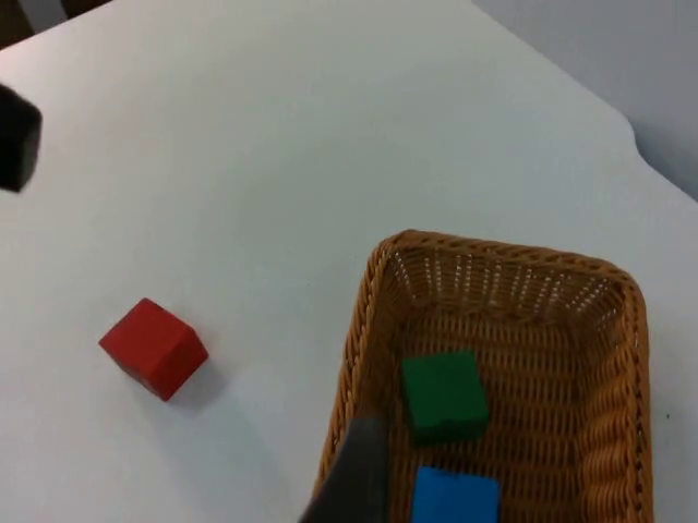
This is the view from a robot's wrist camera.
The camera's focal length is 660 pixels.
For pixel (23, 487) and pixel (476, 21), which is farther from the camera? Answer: Probably pixel (476, 21).
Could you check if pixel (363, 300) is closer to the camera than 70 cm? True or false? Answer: true
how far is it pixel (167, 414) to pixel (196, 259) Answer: Around 14.1 cm, point to point.
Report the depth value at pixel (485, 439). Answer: 47.5 cm or so.
